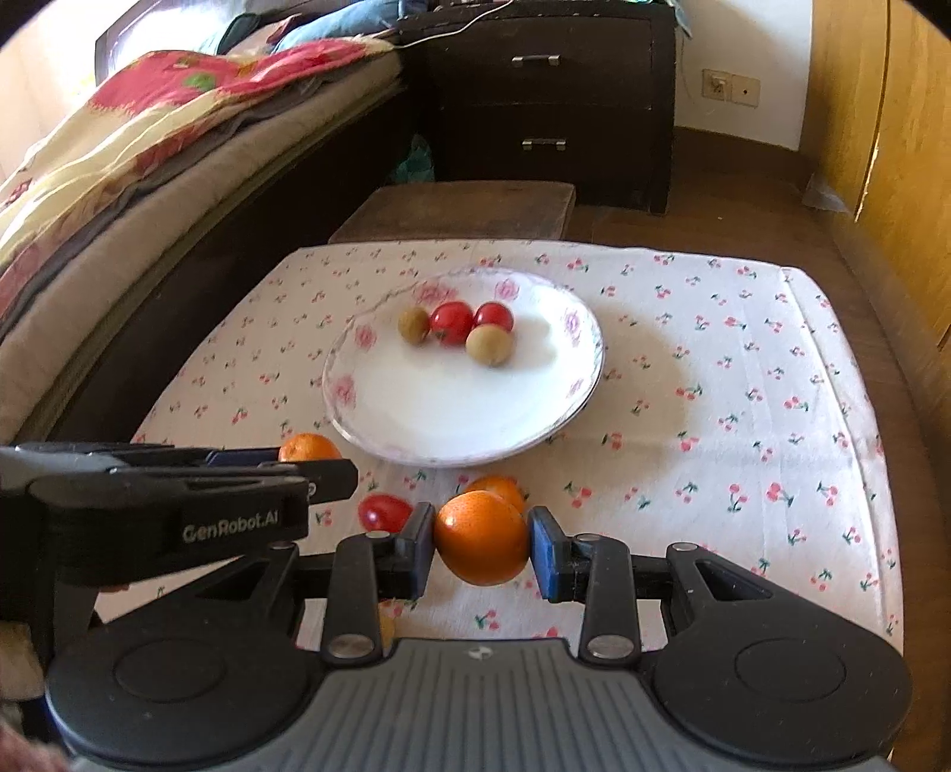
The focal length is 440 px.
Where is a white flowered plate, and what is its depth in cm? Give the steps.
Pixel: (417, 405)
Opposite edges: (325, 405), (600, 332)
Apparent size = √((600 − 325)² + (405 − 332)²) = 285 px
True size ≈ 18.4 cm
Depth = focal length × true size / apparent size = 440 × 18.4 / 285 = 28.4 cm
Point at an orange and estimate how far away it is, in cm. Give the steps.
Pixel: (480, 534)
Opposite edges: (461, 494), (504, 582)
Apparent size = √((504 − 461)² + (582 − 494)²) = 98 px
True size ≈ 3.0 cm
Depth = focal length × true size / apparent size = 440 × 3.0 / 98 = 13.5 cm
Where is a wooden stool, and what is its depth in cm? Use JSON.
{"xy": [474, 207], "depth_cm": 48.5}
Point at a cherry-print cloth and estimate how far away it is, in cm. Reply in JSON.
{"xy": [724, 430], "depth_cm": 25.2}
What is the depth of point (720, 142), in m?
0.970
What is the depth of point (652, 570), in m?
0.087
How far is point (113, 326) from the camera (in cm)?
33.1
